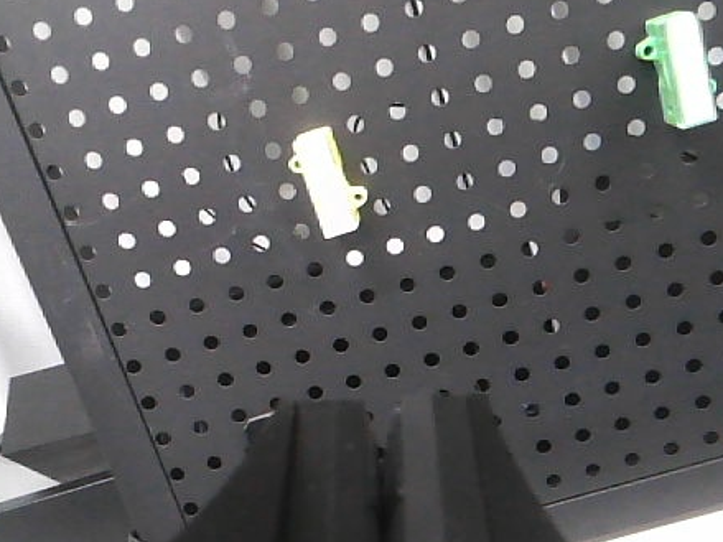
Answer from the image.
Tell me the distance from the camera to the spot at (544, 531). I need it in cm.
8.1 cm.
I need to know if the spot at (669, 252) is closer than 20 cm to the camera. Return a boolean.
False
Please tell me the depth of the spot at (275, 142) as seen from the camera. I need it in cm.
28.7 cm.
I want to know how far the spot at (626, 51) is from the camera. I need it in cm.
27.5 cm.
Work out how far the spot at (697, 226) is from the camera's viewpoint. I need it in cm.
29.0 cm.
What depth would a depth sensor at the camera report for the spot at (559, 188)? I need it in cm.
28.8 cm.
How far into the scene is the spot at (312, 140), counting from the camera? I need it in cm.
27.4 cm.
